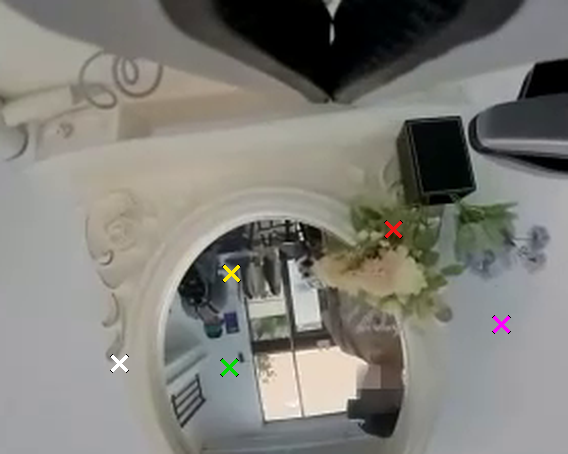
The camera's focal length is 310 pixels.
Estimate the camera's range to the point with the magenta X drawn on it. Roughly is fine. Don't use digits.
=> Five hundred six millimetres
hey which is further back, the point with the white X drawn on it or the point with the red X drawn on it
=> The point with the white X drawn on it
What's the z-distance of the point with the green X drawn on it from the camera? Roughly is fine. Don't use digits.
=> Five hundred eighty-two millimetres
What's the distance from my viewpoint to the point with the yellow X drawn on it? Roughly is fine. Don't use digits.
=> Six hundred one millimetres
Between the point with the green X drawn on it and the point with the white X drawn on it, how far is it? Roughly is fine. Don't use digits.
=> Two hundred nine millimetres
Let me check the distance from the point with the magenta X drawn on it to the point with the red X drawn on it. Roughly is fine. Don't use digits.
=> Three hundred forty-nine millimetres
